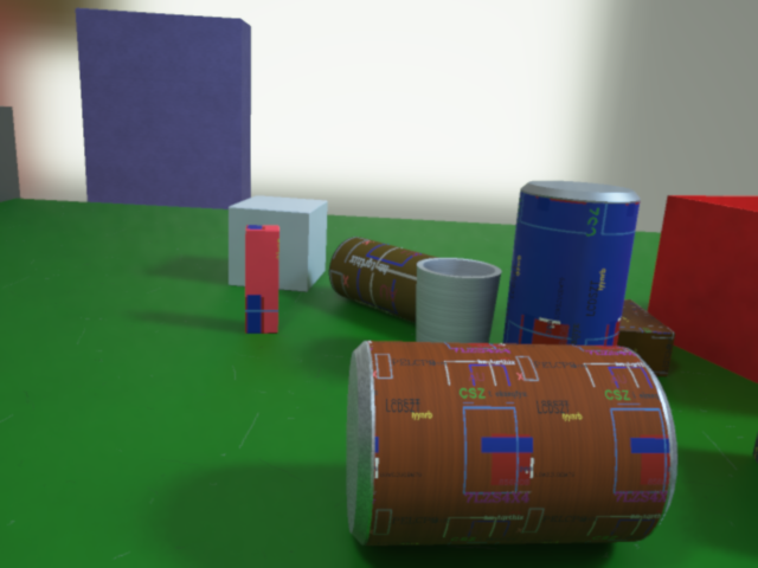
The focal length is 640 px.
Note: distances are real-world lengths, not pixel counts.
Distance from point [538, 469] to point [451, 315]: 181 millimeters
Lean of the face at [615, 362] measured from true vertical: 78°
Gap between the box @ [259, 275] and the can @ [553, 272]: 158 millimeters
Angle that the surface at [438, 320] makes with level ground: 86°
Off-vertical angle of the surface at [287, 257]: 0°
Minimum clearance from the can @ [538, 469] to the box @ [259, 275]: 186 millimeters
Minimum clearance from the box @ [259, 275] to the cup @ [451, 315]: 98 millimeters
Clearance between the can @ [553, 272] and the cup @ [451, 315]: 6 millimeters
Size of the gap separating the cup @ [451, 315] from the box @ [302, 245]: 158 millimeters
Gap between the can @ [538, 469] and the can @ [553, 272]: 72 millimeters
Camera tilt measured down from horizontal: 15°
